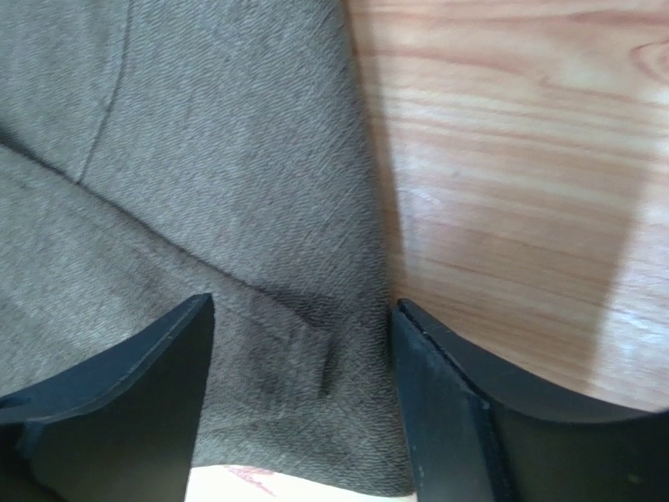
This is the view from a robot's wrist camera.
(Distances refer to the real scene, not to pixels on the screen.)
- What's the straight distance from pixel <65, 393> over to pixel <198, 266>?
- 10.1 cm
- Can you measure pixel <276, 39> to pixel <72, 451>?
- 12.9 cm
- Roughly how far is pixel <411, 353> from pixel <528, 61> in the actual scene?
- 8.1 cm
